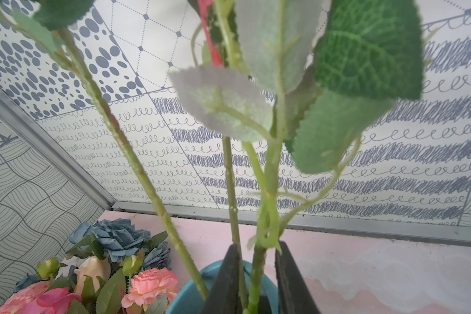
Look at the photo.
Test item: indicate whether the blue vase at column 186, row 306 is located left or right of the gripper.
left
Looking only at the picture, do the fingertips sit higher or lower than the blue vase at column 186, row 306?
higher
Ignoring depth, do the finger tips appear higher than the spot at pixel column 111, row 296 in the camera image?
yes
